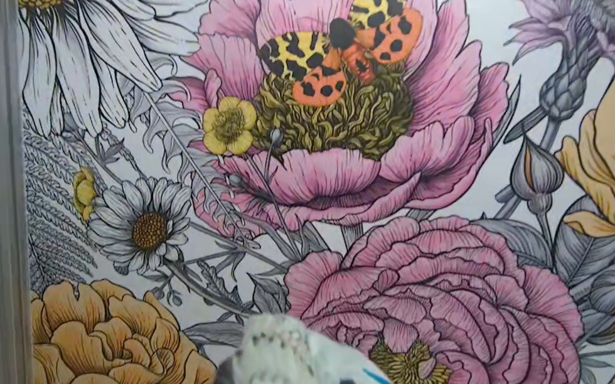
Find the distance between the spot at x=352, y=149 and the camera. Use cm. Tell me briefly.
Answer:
In this image, the depth of the spot at x=352, y=149 is roughly 44.7 centimetres.
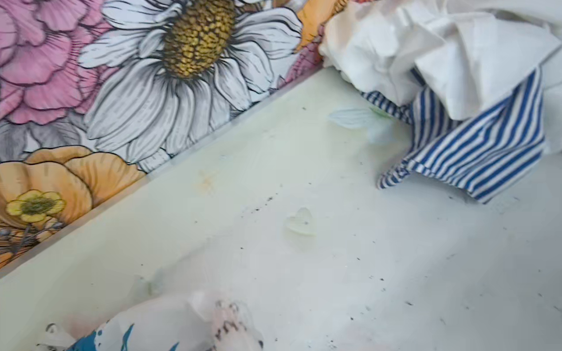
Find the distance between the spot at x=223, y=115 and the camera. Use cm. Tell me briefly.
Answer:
In this image, the depth of the spot at x=223, y=115 is roughly 45.7 centimetres.
